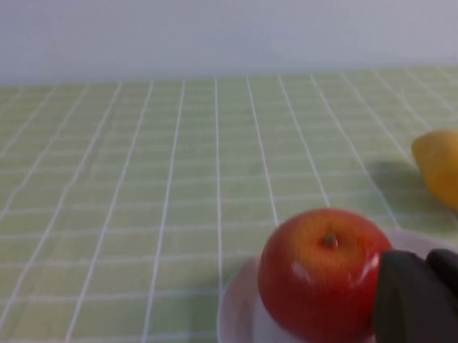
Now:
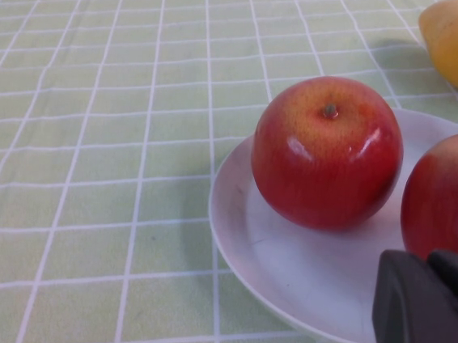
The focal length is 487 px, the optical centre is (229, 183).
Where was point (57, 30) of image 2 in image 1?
[80, 150]
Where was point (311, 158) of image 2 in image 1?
[314, 283]
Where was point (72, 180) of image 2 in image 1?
[86, 294]
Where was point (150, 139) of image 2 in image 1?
[161, 254]
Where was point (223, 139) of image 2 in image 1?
[231, 255]
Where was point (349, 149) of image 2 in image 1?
[349, 276]
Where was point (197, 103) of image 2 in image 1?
[207, 220]
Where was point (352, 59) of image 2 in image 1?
[351, 180]
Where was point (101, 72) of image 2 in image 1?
[119, 189]
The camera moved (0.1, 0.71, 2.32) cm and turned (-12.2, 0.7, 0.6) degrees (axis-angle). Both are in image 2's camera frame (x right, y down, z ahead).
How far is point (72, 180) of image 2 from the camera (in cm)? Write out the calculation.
Same point in image 1: (86, 294)
Lens distortion: small
Corrected for the turn = (86, 294) rotated by (12.2, -0.7, -0.6) degrees = (84, 190)
Disparity in x = 84 - 72 = 12 px
Pixels from centre = 84 - 229 = -145 px
Depth = (focal length × move right - pixels from centre × move ahead) / disparity = (487 × 0.1 - (-145) × 2.32) / 12 = (48.7 - (-336.4)) / 12 = 385.1 / 12 = 32.1 cm
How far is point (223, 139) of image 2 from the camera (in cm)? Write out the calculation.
Same point in image 1: (231, 255)
Lens distortion: small
Corrected for the turn = (231, 255) rotated by (12.2, -0.7, -0.6) degrees = (225, 151)
Disparity in y = 151 - 139 = 12 px
Pixels from centre = 151 - 183 = -32 px
Depth = (focal length × move down - pixels from centre × move ahead) / disparity = (487 × 0.71 - (-32) × 2.32) / 12 = (345.77 - (-74.24)) / 12 = 420.01 / 12 = 35.0 cm
